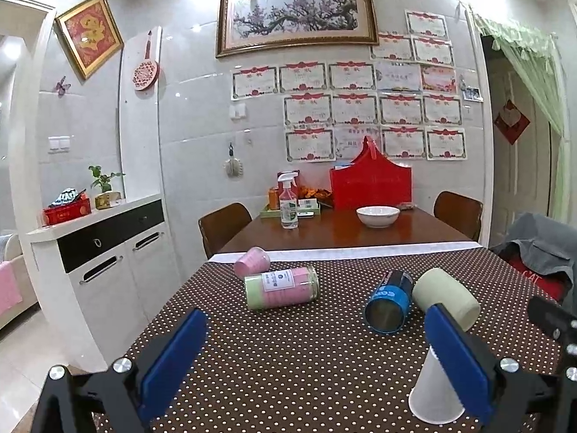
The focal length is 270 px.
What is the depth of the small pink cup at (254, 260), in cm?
63.2
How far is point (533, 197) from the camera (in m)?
1.76
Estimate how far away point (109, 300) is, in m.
1.00
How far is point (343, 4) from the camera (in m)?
1.19
